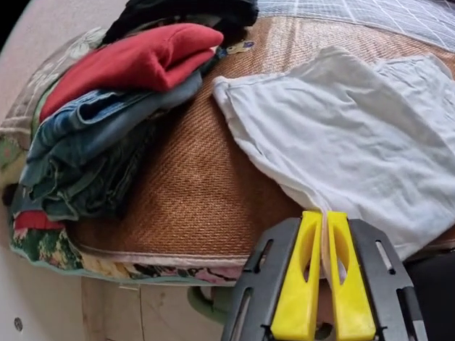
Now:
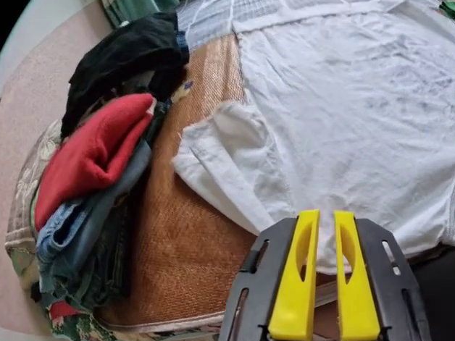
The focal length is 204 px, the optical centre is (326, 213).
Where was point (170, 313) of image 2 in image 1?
[173, 245]
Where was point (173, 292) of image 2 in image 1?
[185, 223]
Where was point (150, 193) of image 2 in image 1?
[188, 121]
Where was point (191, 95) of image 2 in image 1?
[251, 53]
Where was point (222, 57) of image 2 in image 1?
[286, 33]
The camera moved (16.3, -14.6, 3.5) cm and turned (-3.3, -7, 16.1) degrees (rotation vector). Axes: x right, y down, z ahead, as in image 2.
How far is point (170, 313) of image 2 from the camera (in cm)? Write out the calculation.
Match in image 1: (173, 245)
Lens distortion: too large to triangulate
Depth by eye ≈ 48.5 cm
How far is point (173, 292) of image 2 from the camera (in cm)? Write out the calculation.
Match in image 1: (185, 223)
Lens distortion: too large to triangulate
Depth by eye ≈ 50.2 cm
